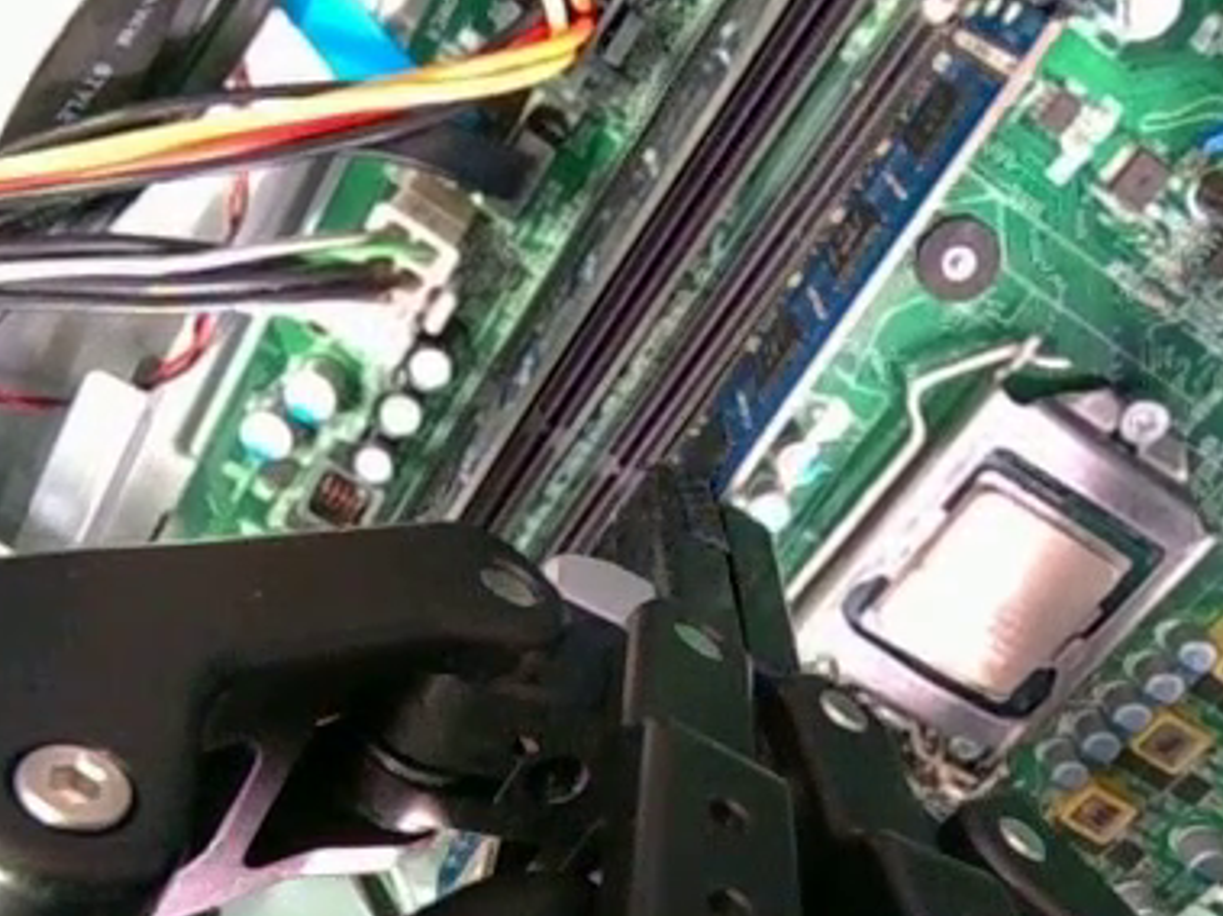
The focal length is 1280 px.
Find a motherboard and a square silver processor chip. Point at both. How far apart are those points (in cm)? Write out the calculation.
Motherboard: at (1060, 237), depth ≈ 18.0 cm
Square silver processor chip: at (1008, 582), depth ≈ 20.3 cm
Difference in the image plane ≈ 4.8 cm
Depth difference = 20.3 − 18.0 = 2.3 cm
Total distance = √(difference in the image plane² + depth difference²) = √(4.8² + 2.3²) = 5.3 cm
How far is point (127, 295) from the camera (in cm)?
14.0
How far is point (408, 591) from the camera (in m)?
0.110
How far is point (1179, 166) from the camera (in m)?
0.174
